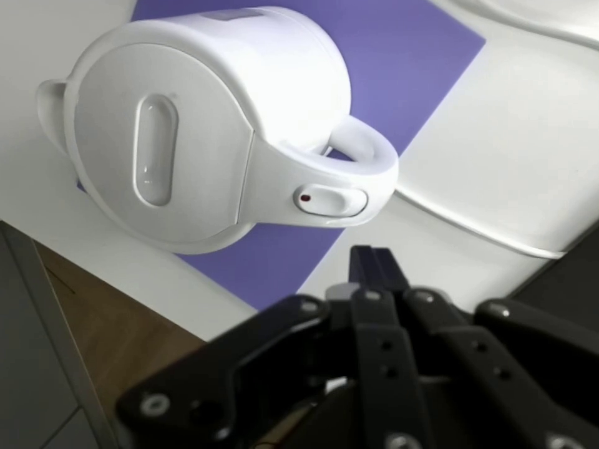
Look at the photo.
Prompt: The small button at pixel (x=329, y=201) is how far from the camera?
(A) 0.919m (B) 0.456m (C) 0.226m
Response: C

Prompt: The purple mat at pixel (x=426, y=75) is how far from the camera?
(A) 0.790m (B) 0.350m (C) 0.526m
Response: B

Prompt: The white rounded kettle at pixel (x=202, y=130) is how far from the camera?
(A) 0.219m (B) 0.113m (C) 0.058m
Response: A

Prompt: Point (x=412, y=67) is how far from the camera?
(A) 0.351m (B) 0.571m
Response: A

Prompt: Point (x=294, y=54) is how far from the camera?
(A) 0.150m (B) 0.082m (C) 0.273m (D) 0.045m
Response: C

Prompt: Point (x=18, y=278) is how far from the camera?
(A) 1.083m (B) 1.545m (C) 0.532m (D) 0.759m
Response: B

